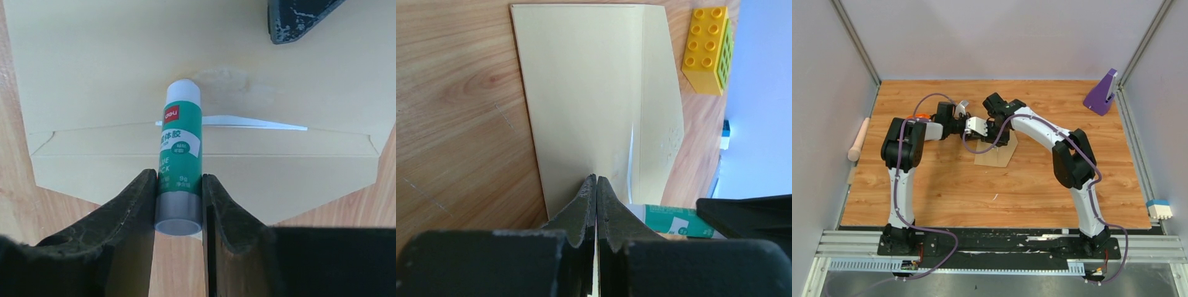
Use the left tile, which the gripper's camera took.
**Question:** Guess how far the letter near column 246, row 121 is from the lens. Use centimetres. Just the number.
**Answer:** 19.4

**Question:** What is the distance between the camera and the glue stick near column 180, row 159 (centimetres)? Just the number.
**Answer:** 13.9

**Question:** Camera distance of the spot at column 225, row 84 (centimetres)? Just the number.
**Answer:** 18.0

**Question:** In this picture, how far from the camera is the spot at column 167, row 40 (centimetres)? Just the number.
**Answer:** 16.3

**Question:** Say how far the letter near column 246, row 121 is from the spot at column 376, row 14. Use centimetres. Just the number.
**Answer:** 8.7

